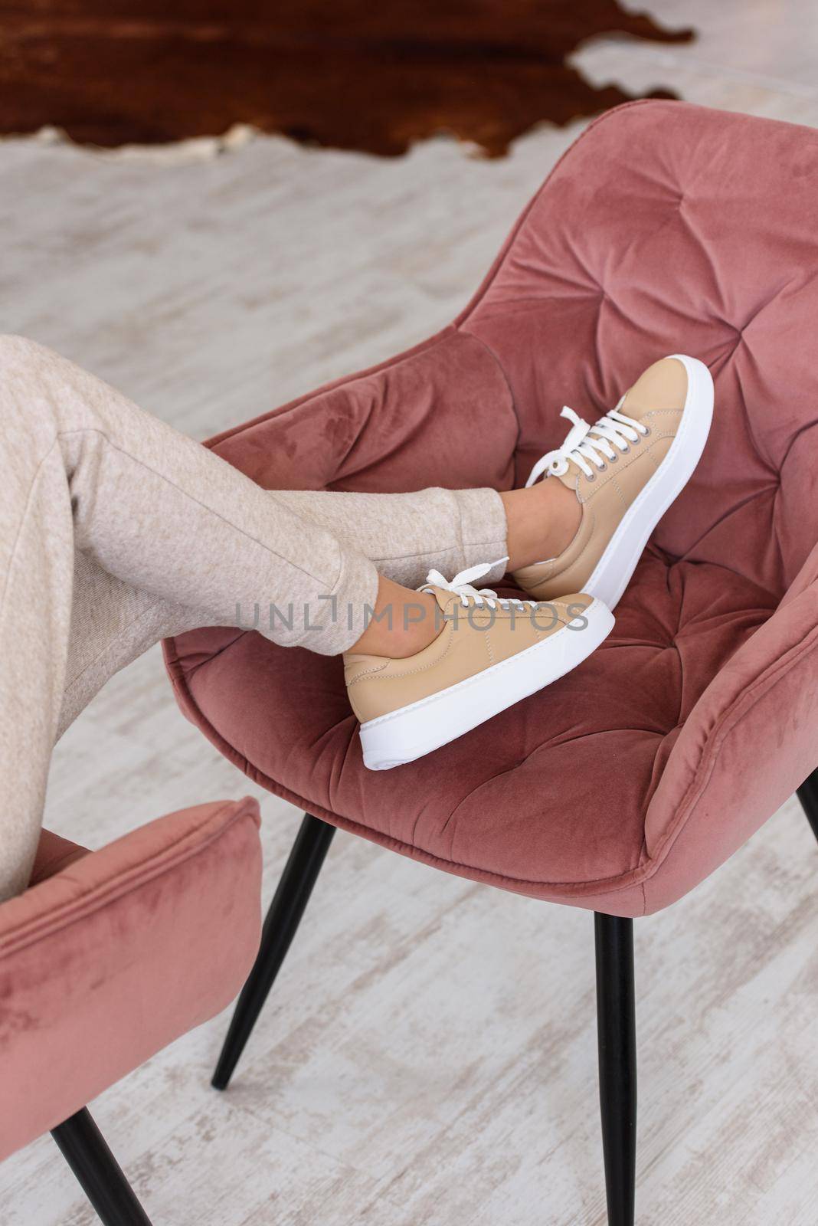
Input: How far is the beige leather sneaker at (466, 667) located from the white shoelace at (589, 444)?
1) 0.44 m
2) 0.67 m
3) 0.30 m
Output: 3
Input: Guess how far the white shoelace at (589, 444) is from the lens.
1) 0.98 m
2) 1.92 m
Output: 2
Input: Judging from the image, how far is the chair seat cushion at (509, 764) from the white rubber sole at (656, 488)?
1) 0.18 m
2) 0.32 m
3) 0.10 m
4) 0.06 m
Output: 2
